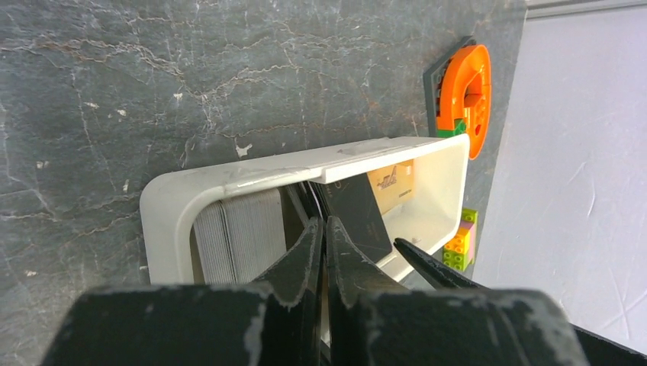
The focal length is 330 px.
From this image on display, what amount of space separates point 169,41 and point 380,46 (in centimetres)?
17.8

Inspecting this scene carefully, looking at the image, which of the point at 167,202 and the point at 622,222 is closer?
the point at 167,202

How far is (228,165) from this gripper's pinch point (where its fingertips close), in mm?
66

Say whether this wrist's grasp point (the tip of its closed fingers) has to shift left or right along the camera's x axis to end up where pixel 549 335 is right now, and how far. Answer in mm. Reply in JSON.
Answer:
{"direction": "right", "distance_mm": 23}

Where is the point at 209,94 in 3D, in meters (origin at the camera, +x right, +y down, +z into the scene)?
(-0.061, -0.045, 0.168)

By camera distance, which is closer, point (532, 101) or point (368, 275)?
point (368, 275)

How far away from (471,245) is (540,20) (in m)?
0.484

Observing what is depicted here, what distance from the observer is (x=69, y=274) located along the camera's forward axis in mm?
135

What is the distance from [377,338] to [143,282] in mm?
163

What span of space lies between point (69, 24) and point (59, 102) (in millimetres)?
29

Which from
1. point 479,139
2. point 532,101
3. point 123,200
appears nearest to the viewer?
point 123,200

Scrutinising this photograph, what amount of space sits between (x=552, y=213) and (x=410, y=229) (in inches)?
18.43

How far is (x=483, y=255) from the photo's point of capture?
2.263 ft

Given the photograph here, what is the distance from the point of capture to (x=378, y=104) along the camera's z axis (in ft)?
0.943

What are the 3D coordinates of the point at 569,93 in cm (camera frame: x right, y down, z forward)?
(44.9, -16.9, 60.9)

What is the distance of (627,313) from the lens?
548 mm

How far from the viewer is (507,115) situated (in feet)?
2.212

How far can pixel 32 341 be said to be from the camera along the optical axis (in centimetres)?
13.0

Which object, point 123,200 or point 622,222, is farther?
point 622,222

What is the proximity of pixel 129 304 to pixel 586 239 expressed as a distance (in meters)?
0.738

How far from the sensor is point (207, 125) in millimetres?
170

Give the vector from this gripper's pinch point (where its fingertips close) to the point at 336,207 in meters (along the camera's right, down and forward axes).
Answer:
(0.007, -0.003, 0.073)

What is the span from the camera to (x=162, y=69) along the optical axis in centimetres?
14.8

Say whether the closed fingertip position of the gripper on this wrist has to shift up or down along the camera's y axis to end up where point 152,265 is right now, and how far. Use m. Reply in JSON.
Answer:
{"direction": "down", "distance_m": 0.019}

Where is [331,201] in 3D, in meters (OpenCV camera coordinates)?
(0.002, 0.012, 0.219)

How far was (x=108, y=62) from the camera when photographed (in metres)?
0.132

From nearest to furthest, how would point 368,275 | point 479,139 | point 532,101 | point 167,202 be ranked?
1. point 368,275
2. point 167,202
3. point 479,139
4. point 532,101
